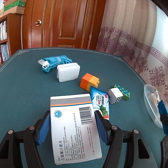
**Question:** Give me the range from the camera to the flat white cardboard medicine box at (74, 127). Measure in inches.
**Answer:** 3.8 in

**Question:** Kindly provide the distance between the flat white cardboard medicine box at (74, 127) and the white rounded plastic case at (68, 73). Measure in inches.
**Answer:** 5.8 in

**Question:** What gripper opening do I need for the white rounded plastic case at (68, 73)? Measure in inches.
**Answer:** 2.5 in

